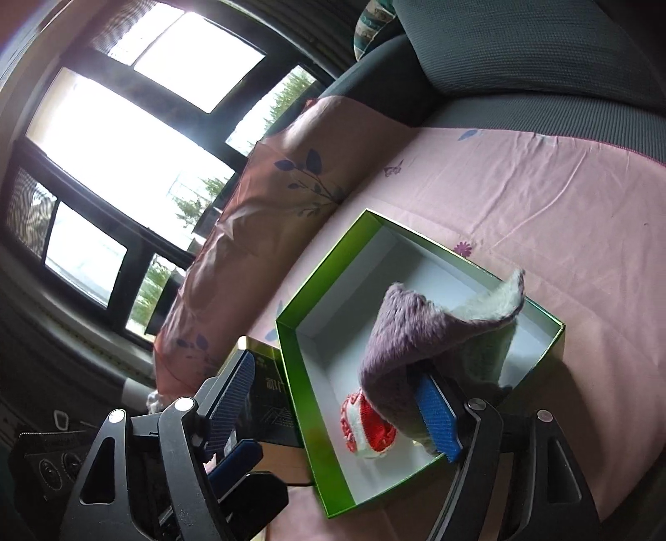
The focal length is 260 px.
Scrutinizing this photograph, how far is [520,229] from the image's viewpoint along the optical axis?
0.705 ft

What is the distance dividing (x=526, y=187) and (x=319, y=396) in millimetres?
350

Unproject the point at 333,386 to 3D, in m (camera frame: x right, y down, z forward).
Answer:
(0.003, 0.126, 0.302)

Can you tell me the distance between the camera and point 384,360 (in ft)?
0.333

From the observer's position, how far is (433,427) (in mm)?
77

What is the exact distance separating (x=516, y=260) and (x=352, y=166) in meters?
0.445

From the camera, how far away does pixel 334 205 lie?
58.1cm

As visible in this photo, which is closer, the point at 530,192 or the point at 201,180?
the point at 530,192

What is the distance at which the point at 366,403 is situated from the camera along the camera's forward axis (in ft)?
0.678

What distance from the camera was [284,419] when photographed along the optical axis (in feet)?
0.687

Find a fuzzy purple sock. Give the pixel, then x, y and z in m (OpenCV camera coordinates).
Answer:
[412,329], at (0.031, 0.017, 0.094)

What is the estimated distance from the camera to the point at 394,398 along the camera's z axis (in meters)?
0.115

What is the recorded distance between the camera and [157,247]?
3.643ft

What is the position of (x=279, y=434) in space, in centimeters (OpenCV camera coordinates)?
(-4.4, 12.7, 18.9)

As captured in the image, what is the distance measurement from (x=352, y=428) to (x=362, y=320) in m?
0.148

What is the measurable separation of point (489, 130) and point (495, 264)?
0.941 ft

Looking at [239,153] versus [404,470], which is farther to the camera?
[239,153]

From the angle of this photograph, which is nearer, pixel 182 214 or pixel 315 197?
pixel 315 197
